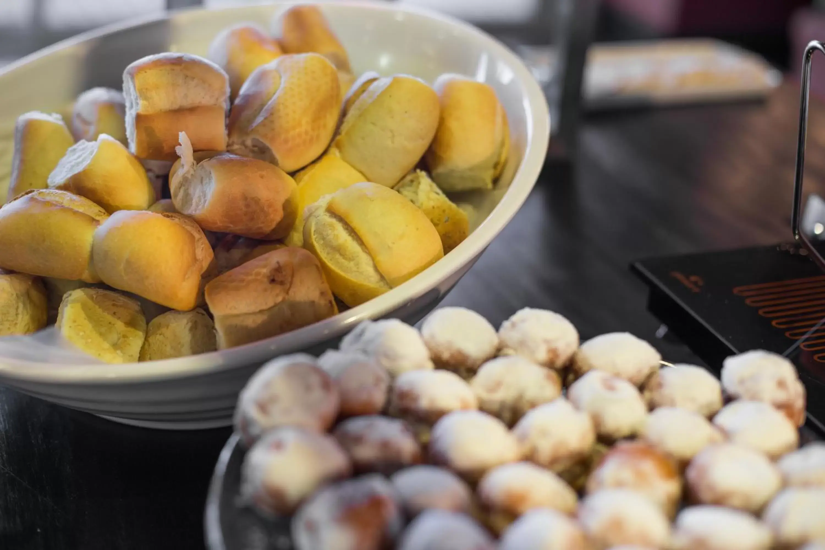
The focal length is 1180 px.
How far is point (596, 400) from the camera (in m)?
0.53
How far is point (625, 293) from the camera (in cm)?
89.5
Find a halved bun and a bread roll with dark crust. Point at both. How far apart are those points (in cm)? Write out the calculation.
Halved bun: pixel (153, 256), depth ≈ 65.5 cm
Bread roll with dark crust: pixel (268, 297), depth ≈ 64.9 cm
Gap in the image plane ≈ 6.9 cm
Depth gap = 65.5 - 64.9 = 0.6 cm
Total distance = √(gap in the image plane² + depth gap²) = √(6.9² + 0.6²) = 6.9 cm
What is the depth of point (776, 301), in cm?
77.9
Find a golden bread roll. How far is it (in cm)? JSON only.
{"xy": [370, 240], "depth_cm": 68.8}
